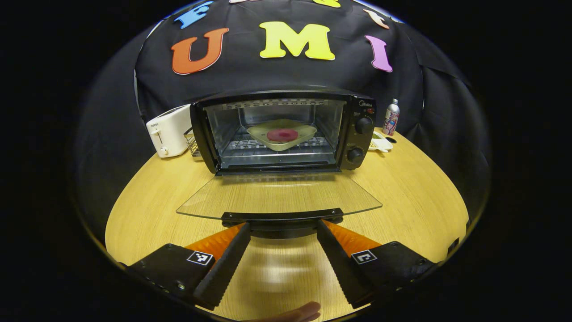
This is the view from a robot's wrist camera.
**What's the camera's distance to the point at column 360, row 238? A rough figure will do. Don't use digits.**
Nine centimetres

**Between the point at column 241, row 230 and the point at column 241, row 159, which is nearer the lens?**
The point at column 241, row 230

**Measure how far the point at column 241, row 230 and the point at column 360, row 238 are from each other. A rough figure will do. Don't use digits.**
Eleven centimetres

